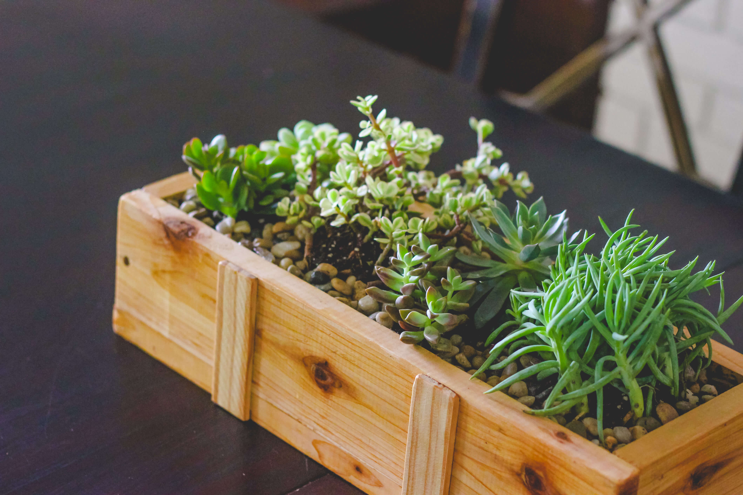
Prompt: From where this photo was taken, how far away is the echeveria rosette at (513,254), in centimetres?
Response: 68.4

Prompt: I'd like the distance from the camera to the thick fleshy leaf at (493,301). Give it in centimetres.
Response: 67.0

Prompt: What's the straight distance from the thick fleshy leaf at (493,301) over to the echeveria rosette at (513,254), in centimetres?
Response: 3.4

